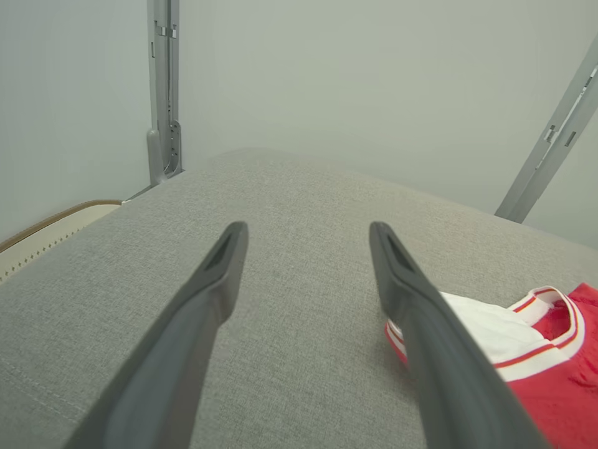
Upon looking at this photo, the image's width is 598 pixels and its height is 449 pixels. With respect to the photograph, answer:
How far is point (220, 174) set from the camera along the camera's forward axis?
17.50 inches

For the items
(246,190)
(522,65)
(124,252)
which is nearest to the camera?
(124,252)

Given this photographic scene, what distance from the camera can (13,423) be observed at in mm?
201

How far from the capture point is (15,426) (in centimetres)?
20.0

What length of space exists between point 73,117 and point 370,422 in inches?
27.27

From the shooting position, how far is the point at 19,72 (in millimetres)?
445

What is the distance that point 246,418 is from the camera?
0.200 meters

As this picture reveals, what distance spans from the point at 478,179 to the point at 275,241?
0.664m

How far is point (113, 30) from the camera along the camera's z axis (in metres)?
0.595

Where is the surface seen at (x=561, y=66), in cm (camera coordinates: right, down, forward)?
(55.5, -33.4, 60.8)

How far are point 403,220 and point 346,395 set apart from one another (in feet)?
0.824

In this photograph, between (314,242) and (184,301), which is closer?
(184,301)

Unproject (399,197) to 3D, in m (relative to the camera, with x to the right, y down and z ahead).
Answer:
(0.156, -0.042, 0.470)

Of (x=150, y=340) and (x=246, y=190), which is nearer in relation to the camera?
(x=150, y=340)

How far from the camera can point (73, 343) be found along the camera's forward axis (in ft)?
0.712

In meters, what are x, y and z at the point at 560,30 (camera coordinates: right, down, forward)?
(0.534, -0.395, 0.581)

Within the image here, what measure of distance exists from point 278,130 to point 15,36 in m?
0.568

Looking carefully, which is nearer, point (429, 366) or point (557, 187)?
point (429, 366)

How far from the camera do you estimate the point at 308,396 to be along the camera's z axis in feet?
0.697

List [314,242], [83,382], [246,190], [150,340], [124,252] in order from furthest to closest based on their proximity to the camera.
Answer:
[246,190]
[314,242]
[124,252]
[83,382]
[150,340]

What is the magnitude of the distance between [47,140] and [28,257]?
0.219 metres

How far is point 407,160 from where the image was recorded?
31.15 inches

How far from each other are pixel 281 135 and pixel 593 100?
0.723m
